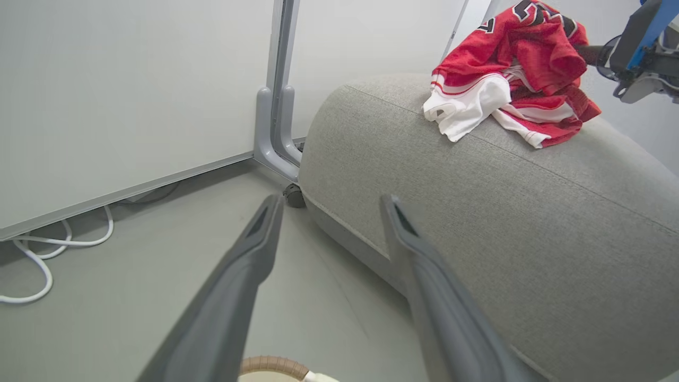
Question: Now find how far the seat near [530, 222] is from the clothing near [520, 68].
A: 197 mm
B: 115 mm
Answer: A: 197 mm

Question: Now find how far the grey frame post near [276, 132] is from the spot at [472, 190].
A: 826 mm
B: 365 mm
C: 549 mm
D: 242 mm
Answer: C: 549 mm

Question: Now find how far the spot at [410, 267] is from the spot at [492, 162].
A: 280 mm
B: 480 mm
Answer: A: 280 mm

Question: Now find how far the spot at [376, 354] is from the spot at [58, 74].
A: 602 mm
B: 1239 mm
Answer: A: 602 mm

Question: Now find how far the spot at [102, 111] is from the spot at [419, 294].
A: 511 mm
B: 805 mm
Answer: A: 511 mm

Question: How far back is the clothing near [520, 68] relative to the seat near [530, 222], as seen by the camera?
A: 159 mm
B: 87 mm
C: 47 mm
D: 290 mm
Answer: C: 47 mm

Question: Please report the distance between the lens and the grey frame post near [276, 132].
A: 718 mm
B: 1506 mm
Answer: A: 718 mm

Question: Depth estimate for the spot at [58, 74], please.
A: 317 mm
B: 208 mm
Answer: A: 317 mm

